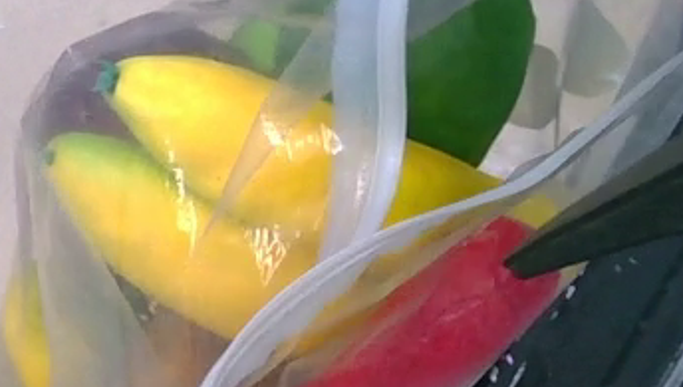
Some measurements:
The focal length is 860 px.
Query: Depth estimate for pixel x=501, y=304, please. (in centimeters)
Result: 19.5 centimeters
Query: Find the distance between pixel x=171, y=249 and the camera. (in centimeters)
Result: 17.8 centimeters
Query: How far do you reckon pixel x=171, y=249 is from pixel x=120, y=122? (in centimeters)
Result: 3.4 centimeters
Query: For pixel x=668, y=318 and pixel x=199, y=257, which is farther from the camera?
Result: pixel x=668, y=318
